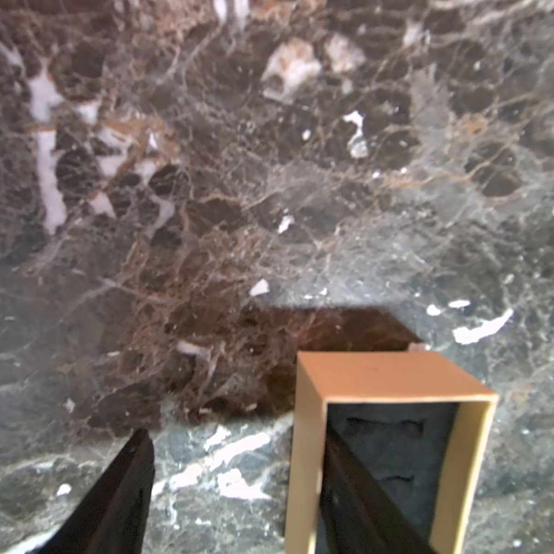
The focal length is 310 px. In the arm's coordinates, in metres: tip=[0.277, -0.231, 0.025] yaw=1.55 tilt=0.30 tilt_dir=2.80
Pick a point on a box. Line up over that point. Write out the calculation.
Box: pixel (339, 377)
Going straight down, the gripper lands at: (228, 418)
Error right in the picture: about 0.031 m
Error up in the picture: about 0.023 m
Picture right, in the arm's axes = (cos(yaw), sin(yaw)) = (cos(1.55), sin(1.55)) = (0.021, 1.000)
Picture up, in the arm's axes = (-sin(yaw), cos(yaw)) = (-1.000, 0.021)
Move = error right * picture right + error up * picture up = 0.031 * (0.021, 1.000) + 0.023 * (-1.000, 0.021) = (-0.022, 0.031) m
New position = tip + move = (0.277, -0.231) + (-0.022, 0.031) = (0.255, -0.200) m
Length of the move = sqrt((-0.022)^2 + 0.031^2) = 0.038 m
Lined up before the move (within 0.02 m)? 0.038 >= 0.02, so no
